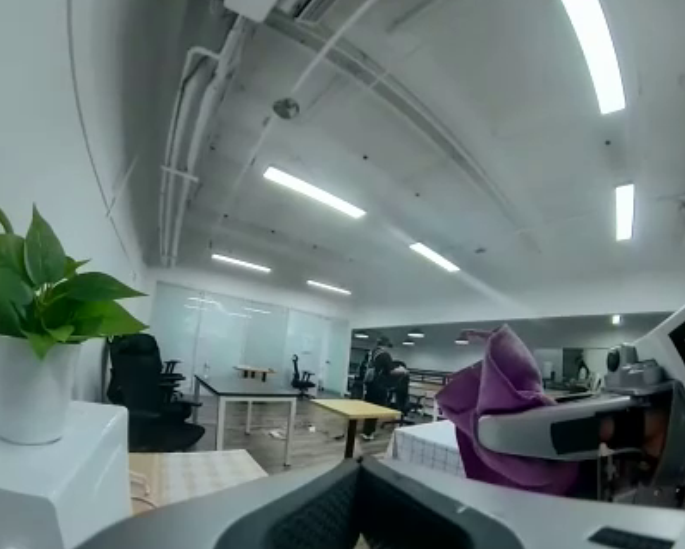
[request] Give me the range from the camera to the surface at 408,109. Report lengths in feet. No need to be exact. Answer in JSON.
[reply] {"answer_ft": 8}
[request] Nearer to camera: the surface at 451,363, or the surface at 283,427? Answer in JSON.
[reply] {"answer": "surface at 283,427"}
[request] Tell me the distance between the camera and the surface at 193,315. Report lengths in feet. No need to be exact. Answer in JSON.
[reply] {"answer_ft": 17}
